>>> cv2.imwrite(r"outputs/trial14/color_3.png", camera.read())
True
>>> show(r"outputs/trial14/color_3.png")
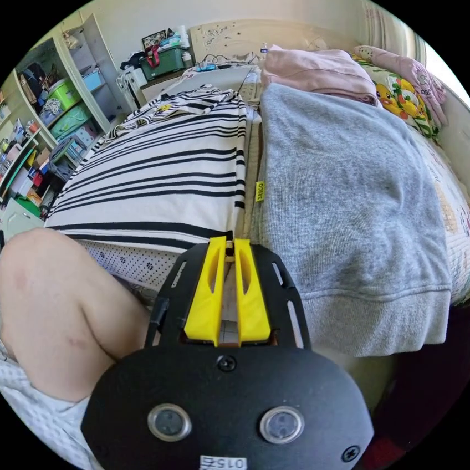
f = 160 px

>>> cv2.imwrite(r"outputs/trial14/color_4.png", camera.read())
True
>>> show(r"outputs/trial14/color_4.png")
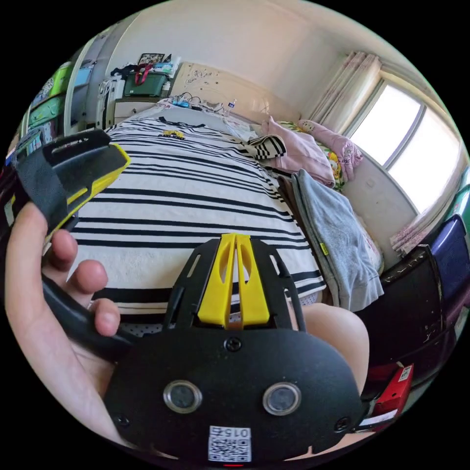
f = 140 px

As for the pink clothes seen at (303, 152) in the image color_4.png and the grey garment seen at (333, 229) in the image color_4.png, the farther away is the pink clothes.
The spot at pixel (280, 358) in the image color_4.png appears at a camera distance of 0.038 m.
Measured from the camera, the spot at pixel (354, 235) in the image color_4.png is 0.375 m away.
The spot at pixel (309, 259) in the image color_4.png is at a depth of 0.288 m.
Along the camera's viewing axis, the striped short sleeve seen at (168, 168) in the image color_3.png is 0.305 m out.
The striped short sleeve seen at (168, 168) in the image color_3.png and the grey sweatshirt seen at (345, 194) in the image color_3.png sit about 0.330 m from each other.
